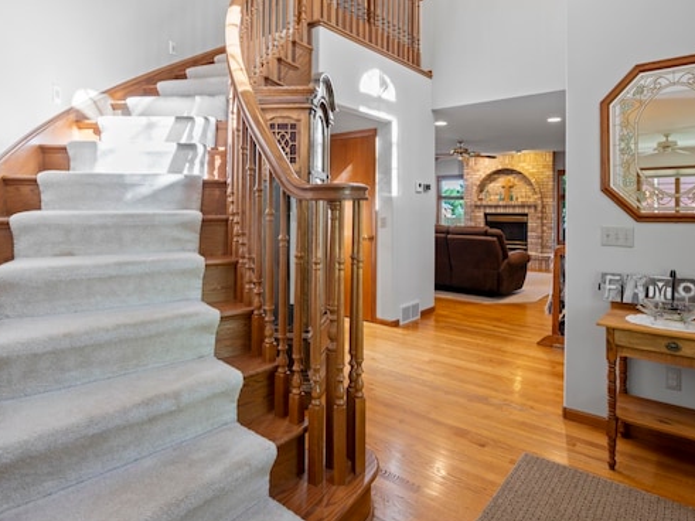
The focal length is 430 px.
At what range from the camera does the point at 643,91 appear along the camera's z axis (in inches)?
85.4

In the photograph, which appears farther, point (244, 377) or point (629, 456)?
point (629, 456)

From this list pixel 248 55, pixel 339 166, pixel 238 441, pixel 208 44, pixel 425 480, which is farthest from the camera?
pixel 339 166

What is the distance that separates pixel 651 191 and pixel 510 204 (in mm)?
8400

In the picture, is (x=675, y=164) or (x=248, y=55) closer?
(x=675, y=164)

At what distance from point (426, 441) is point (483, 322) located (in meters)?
2.65

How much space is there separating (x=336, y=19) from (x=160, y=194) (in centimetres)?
257

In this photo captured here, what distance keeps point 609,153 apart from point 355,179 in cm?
297

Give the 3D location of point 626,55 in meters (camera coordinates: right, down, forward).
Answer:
(1.52, -1.12, 2.21)

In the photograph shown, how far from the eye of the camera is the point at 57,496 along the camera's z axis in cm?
131

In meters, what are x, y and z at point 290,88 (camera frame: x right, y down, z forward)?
(-0.31, -0.97, 2.46)

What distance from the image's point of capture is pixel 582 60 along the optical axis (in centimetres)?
234

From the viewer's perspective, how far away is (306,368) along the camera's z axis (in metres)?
2.10

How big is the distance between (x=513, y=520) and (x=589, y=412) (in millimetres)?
1041

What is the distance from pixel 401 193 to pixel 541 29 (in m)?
2.17

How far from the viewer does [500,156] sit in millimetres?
10281

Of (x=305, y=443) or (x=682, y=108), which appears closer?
(x=305, y=443)

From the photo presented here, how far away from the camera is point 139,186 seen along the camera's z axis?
2.35 m

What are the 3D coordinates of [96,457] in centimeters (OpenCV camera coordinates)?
(-75, 59, 139)

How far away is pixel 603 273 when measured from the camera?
2303 mm

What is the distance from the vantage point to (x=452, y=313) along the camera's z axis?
203 inches

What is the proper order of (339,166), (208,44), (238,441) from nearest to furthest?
(238,441)
(208,44)
(339,166)

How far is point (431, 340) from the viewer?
4112 millimetres
